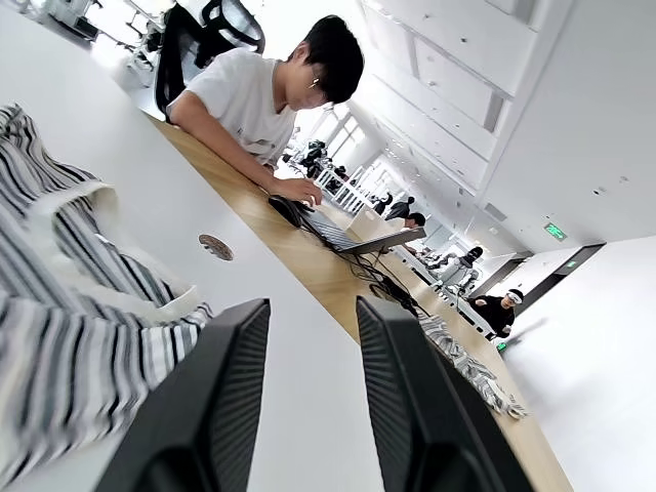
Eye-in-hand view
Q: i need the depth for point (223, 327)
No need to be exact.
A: Approximately 8 cm.
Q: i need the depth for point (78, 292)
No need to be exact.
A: Approximately 20 cm.
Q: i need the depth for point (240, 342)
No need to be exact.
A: Approximately 7 cm.
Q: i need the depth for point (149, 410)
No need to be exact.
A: Approximately 6 cm.
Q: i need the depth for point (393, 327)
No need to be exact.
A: Approximately 8 cm.
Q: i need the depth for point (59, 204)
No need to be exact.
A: Approximately 25 cm.
